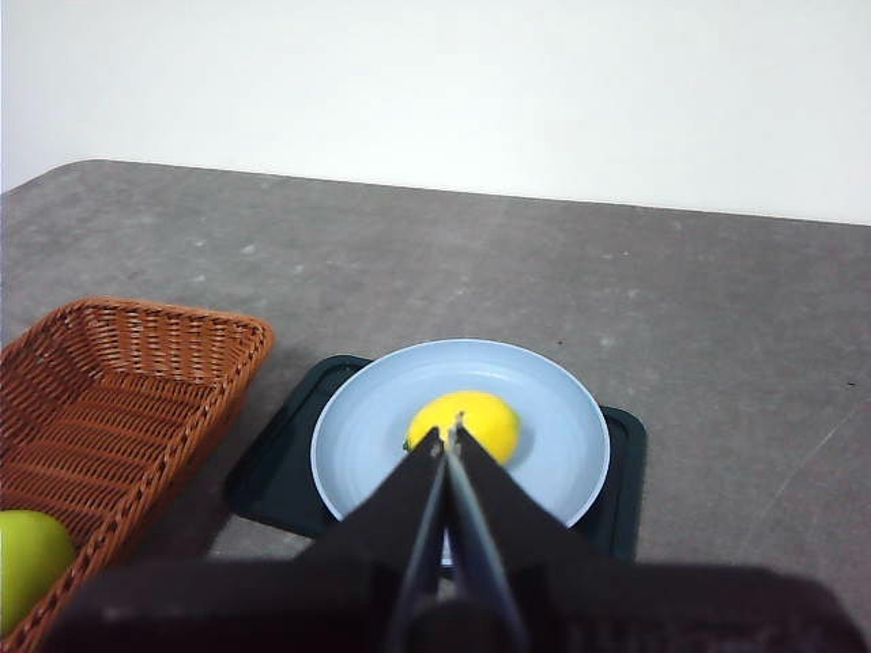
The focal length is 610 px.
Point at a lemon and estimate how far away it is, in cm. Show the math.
Pixel: (491, 421)
Opposite edges: (415, 415), (518, 431)
Span in the image = sqrt((518 - 415)^2 + (431 - 415)^2) = 104 px
Physical span ≈ 6.8 cm
Depth = focal length * physical span / span in the image = 610 * 6.8 / 104 = 39.9 cm
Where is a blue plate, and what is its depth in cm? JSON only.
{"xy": [558, 463], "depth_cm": 41.8}
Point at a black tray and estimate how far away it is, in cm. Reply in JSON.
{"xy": [270, 489], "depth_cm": 41.7}
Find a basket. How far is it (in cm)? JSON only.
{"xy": [123, 391], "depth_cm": 49.8}
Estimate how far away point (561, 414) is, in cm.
44.7
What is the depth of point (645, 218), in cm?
72.2
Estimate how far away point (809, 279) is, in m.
0.603
